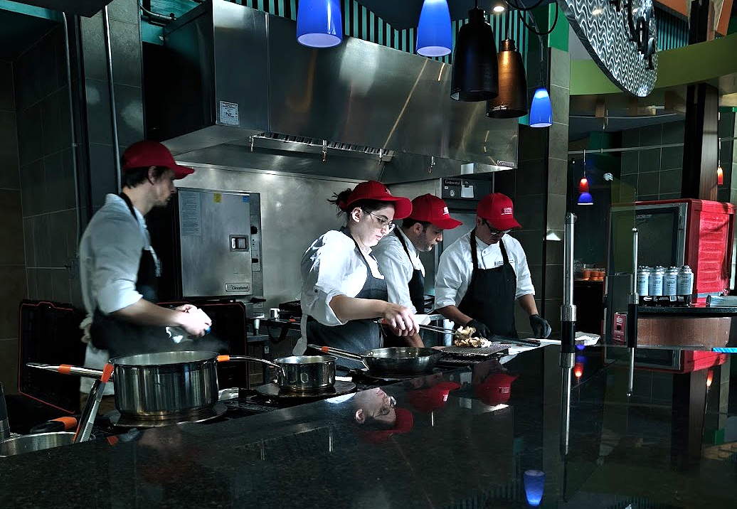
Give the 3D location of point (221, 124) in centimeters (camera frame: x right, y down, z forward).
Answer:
(-74, -66, 282)

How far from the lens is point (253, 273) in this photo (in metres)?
3.77

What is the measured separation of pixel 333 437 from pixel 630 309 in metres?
1.41

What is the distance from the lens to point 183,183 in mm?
3574

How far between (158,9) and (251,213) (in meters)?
1.34

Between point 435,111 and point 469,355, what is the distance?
232 centimetres

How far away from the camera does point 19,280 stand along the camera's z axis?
3.76 m

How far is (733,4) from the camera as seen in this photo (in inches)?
239

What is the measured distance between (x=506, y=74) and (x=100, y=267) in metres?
2.00

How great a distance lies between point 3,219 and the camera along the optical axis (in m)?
3.70

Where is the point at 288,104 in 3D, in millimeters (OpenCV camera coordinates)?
(-451, -847, 3145)

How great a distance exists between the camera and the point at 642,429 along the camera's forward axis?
34.1 inches

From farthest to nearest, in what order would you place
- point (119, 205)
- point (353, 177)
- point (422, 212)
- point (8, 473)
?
point (353, 177) → point (422, 212) → point (119, 205) → point (8, 473)

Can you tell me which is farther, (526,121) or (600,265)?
(600,265)

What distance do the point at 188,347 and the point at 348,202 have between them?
4.08 feet

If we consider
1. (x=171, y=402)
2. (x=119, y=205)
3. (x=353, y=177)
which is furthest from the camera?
(x=353, y=177)

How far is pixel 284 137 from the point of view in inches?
129

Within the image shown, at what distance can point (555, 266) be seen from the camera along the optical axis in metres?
5.49

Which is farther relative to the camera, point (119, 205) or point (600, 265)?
point (600, 265)

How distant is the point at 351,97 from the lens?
11.4 feet

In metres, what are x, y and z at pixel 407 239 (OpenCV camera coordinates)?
(0.24, -0.09, 3.41)

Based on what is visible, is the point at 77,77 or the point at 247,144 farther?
the point at 247,144

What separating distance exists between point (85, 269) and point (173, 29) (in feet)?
4.67
